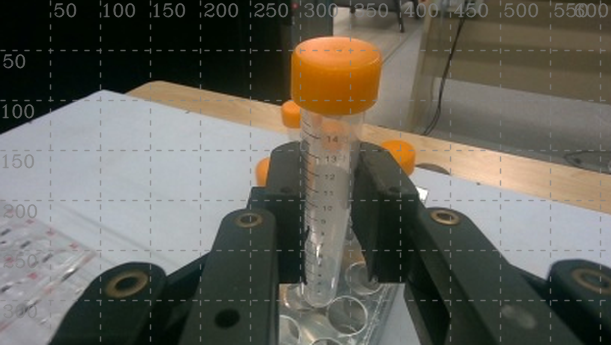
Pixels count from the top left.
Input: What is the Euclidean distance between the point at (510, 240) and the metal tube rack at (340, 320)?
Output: Close to 205 mm.
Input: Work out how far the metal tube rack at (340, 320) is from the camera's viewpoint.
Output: Somewhere near 154 mm.
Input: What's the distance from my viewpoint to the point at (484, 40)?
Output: The depth is 1261 mm.
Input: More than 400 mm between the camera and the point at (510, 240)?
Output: no
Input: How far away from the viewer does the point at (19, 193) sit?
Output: 351 mm from the camera.
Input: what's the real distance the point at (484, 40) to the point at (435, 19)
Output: Roughly 207 mm in a straight line.
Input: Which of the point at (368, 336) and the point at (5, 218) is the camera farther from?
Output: The point at (5, 218) sits farther back.
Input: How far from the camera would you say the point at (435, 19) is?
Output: It's 1308 mm away.
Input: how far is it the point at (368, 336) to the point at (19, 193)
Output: roughly 399 mm
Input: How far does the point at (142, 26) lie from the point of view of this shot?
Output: Looks like 1265 mm.
